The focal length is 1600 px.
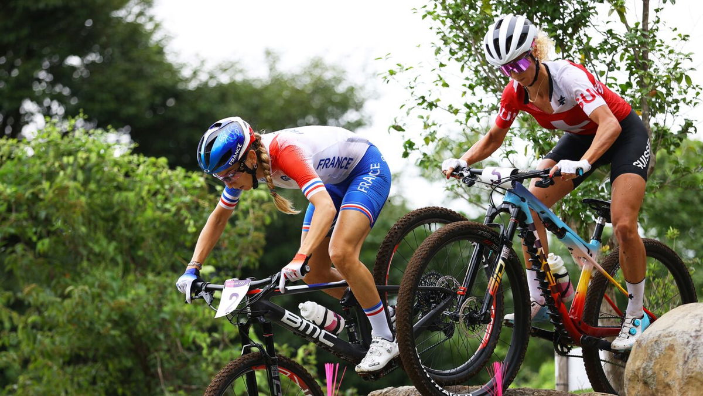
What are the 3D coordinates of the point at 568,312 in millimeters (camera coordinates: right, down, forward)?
(1352, 712, 9937)

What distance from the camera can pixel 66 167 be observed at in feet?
63.8

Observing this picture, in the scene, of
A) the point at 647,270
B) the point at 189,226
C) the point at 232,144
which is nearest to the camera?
the point at 232,144

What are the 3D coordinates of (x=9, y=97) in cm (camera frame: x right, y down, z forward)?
(-851, -251, 3972)

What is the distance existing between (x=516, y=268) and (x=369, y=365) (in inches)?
45.0

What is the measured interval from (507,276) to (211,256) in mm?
10746

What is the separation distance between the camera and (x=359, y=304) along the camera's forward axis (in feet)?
29.9

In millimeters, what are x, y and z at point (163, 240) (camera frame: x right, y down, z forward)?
(-2352, 528, 19984)

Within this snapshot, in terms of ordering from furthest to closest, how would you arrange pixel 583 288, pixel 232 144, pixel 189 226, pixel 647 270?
pixel 189 226 → pixel 647 270 → pixel 583 288 → pixel 232 144

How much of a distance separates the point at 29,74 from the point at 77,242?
2182cm

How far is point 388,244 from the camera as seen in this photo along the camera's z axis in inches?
377

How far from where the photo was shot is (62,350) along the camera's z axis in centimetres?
1856

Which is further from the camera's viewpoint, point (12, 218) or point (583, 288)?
point (12, 218)

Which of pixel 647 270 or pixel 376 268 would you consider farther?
pixel 647 270

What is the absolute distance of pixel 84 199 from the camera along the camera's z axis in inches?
724

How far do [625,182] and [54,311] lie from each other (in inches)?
401

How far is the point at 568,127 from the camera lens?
32.2 feet

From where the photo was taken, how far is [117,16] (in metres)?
44.1

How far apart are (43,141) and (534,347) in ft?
126

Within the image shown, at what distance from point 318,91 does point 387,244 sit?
38.9 m

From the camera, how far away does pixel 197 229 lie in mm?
19094

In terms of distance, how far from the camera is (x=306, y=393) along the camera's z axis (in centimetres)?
904

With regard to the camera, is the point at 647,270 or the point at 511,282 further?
the point at 647,270
